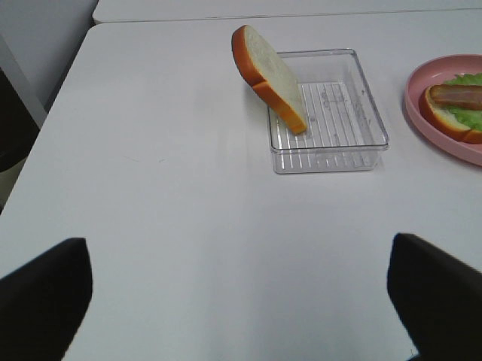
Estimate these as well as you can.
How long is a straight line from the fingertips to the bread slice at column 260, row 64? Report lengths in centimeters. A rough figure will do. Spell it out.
thirty-five centimetres
